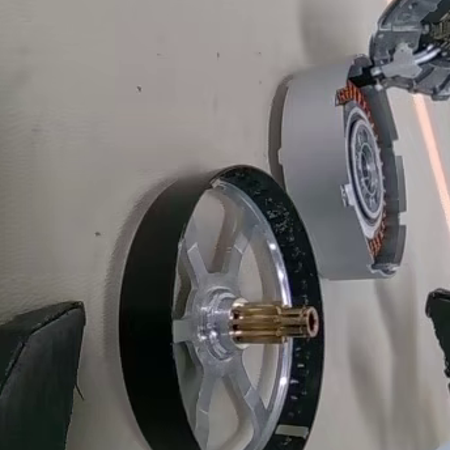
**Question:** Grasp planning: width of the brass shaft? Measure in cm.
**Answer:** approx. 1.0 centimeters

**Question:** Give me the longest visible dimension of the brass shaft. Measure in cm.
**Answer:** approx. 2.3 centimeters

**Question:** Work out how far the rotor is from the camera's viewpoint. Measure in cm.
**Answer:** approx. 13.5 centimeters

